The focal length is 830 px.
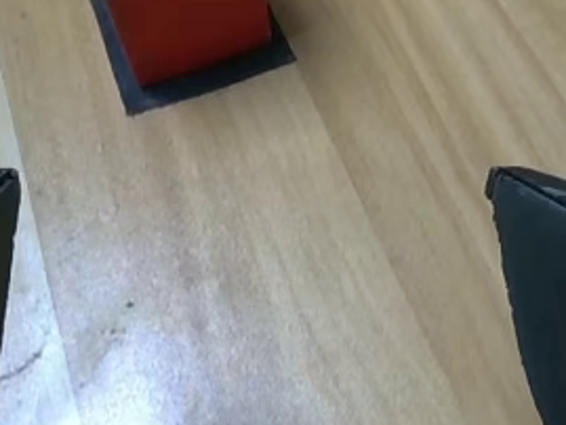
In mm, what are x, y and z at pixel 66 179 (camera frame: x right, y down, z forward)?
(-56, -8, 210)

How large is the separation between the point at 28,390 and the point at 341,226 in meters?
0.082

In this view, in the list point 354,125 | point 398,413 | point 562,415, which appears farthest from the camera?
point 354,125

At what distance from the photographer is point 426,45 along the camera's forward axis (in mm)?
223

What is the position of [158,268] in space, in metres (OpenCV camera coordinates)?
(-0.030, 0.013, 0.197)

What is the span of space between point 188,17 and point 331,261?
72 millimetres

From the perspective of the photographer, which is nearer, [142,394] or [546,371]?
[546,371]

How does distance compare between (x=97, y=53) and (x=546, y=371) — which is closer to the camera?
(x=546, y=371)

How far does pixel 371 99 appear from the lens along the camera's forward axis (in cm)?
21.6

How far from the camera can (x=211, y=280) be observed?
0.195 metres

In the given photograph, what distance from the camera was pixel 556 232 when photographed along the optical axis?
110 millimetres

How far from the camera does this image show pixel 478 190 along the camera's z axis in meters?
0.201

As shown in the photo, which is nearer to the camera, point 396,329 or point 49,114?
point 396,329

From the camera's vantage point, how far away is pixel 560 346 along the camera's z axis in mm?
109

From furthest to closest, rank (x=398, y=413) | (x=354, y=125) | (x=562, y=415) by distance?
(x=354, y=125)
(x=398, y=413)
(x=562, y=415)

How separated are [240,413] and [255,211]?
4.9 centimetres

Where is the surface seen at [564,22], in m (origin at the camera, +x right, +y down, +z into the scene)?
(0.072, -0.050, 0.223)

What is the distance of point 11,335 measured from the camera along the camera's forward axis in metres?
0.191

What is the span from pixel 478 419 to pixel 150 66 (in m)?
0.117

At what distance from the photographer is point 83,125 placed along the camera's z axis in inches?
8.59

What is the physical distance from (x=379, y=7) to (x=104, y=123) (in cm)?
8.2

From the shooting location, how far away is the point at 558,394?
10.9 cm
